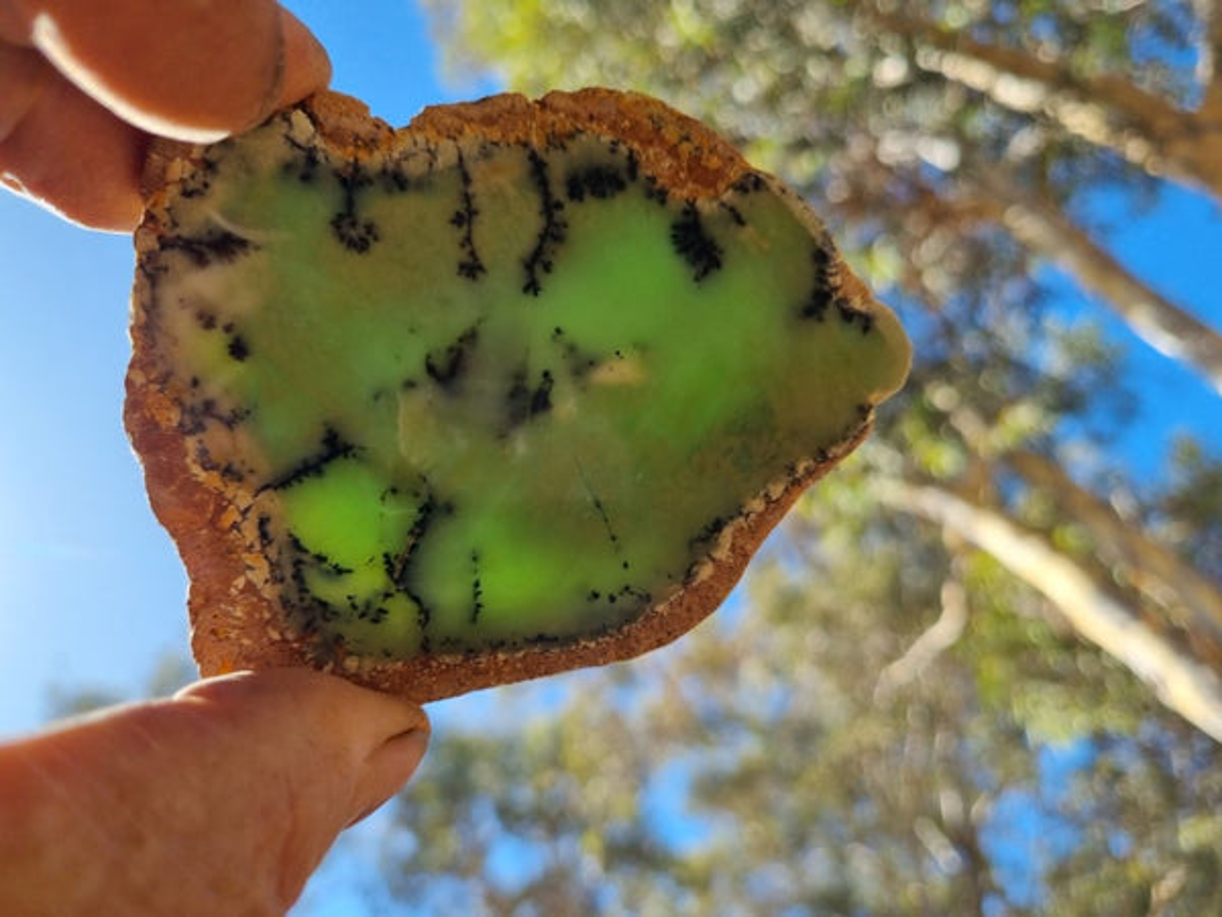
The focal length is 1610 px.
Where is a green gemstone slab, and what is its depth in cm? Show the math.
Pixel: (483, 378)
Edge pixels: (135, 384), (905, 371)
Apparent size = sqrt((905 - 135)^2 + (384 - 371)^2) = 770 px
Actual size ≈ 8.0 cm
Distance from the camera = focal length * actual size / apparent size = 1610 * 8.0 / 770 = 16.7 cm
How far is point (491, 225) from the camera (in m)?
0.16
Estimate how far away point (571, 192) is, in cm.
16.7
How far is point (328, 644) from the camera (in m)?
0.17
